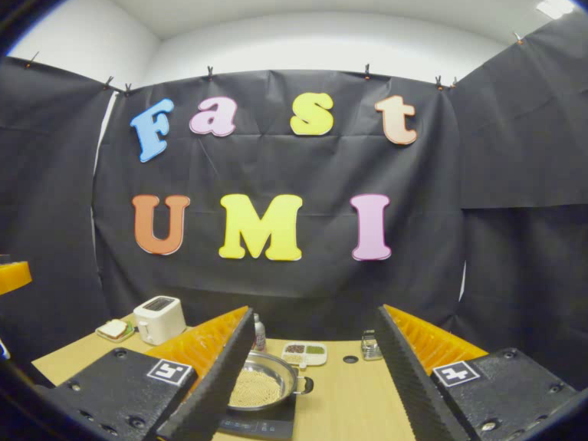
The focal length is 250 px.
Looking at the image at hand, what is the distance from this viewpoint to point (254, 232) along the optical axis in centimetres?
105.4

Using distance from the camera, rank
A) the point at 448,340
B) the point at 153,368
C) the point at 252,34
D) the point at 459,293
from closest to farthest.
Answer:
the point at 153,368 → the point at 448,340 → the point at 459,293 → the point at 252,34

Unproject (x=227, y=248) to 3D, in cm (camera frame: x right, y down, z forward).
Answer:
(-29.4, 14.1, 105.1)

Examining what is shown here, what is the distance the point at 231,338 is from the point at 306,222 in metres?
0.944

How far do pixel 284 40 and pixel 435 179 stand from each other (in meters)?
1.360

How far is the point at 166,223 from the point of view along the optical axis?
3.530ft

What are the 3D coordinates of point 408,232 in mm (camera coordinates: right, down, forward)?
(489, 61, 970)

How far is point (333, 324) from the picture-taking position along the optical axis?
97.7cm

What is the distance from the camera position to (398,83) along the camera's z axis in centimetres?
104.4

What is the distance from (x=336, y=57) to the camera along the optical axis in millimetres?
1142

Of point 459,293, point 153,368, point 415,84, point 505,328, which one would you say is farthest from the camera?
point 415,84

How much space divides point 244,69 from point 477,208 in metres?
1.486

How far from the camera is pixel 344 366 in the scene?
2.217 ft

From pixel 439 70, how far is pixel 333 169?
3.412 ft

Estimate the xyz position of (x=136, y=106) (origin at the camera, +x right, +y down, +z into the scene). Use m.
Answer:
(-1.052, -0.820, 1.191)

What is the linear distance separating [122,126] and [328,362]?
1773 mm

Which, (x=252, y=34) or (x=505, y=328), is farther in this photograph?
(x=252, y=34)

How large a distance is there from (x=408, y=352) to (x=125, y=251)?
1.363m

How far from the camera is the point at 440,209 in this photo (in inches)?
36.58

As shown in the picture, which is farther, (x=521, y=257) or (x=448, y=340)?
(x=521, y=257)

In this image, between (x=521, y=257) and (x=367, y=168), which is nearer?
(x=521, y=257)

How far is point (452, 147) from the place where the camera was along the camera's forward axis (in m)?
0.927

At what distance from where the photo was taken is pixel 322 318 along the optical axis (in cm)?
98.3
